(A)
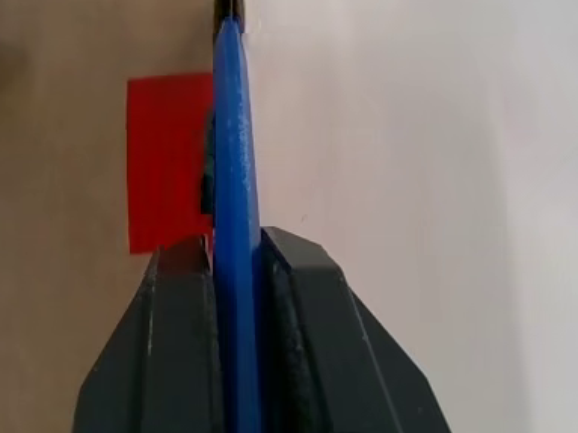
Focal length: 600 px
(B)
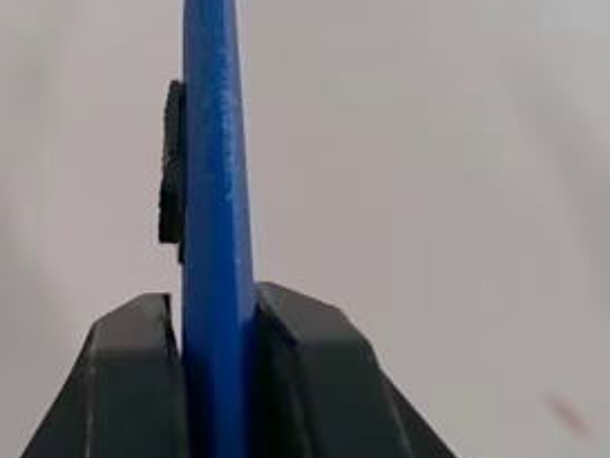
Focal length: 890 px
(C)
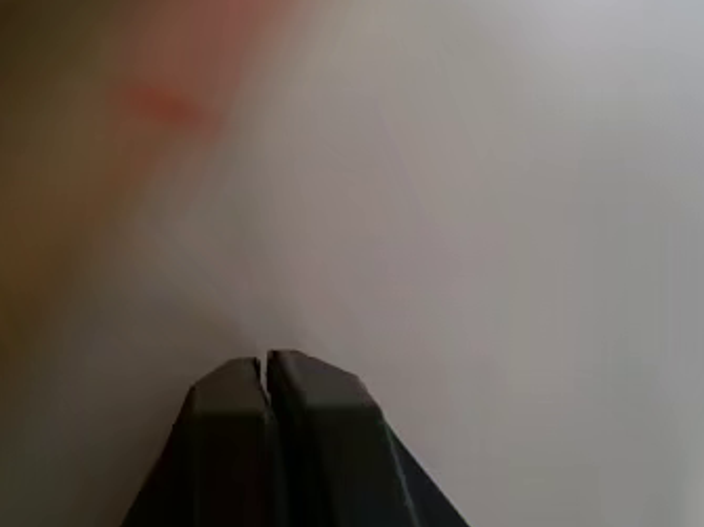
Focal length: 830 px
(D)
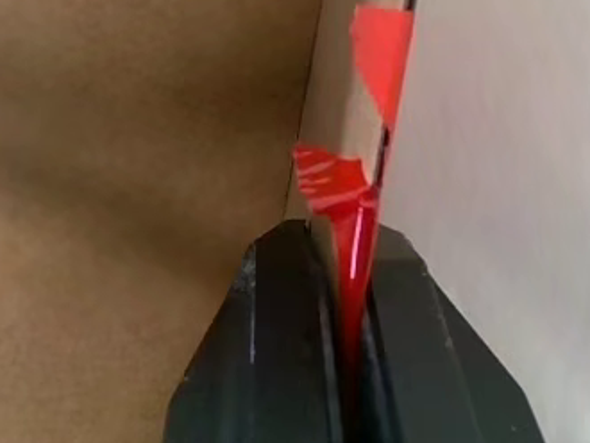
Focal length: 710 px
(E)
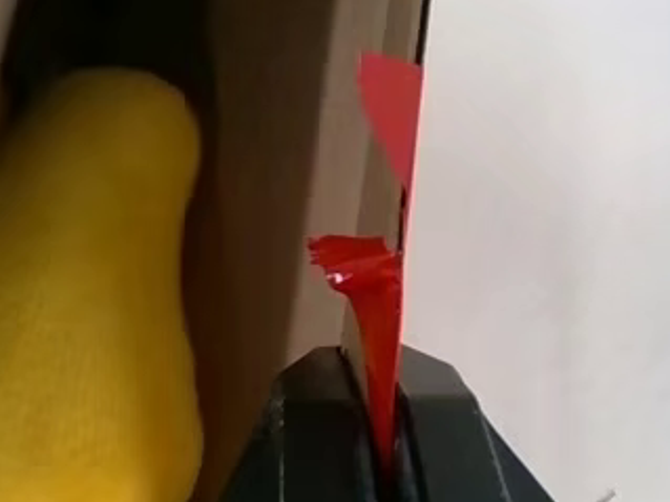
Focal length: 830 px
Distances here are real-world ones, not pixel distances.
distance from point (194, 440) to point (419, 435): 63 mm.
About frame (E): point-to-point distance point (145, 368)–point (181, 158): 35 mm.
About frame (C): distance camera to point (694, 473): 124 mm.
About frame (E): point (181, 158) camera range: 133 mm.
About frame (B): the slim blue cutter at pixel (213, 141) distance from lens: 94 mm.
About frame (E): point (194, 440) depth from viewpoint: 124 mm.
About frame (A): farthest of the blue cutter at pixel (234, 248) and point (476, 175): Point (476, 175).
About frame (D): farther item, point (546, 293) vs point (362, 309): Point (546, 293).
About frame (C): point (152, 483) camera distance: 68 mm.
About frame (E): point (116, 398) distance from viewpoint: 113 mm.
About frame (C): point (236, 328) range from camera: 104 mm.
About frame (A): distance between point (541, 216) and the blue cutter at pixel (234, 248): 156 mm.
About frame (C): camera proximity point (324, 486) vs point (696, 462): Point (324, 486).
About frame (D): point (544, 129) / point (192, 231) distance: 53 mm.
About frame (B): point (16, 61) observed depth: 201 mm.
